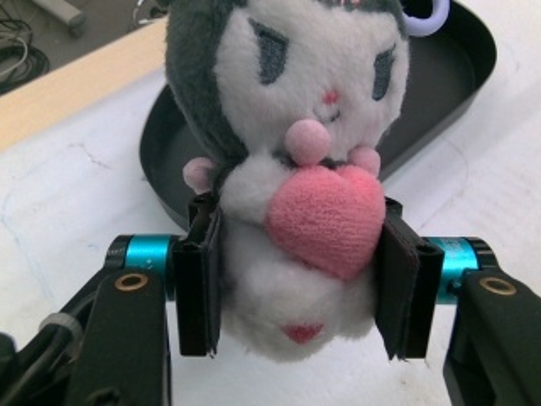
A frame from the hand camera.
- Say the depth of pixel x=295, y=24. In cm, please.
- Roughly 6.1 cm
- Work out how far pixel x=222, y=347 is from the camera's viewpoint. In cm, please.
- Roughly 20.5 cm
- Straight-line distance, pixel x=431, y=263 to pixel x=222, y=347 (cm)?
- Roughly 16.1 cm
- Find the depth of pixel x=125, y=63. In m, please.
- Roughly 0.337 m
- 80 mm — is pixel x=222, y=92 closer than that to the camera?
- Yes
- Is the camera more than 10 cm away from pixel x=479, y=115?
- Yes
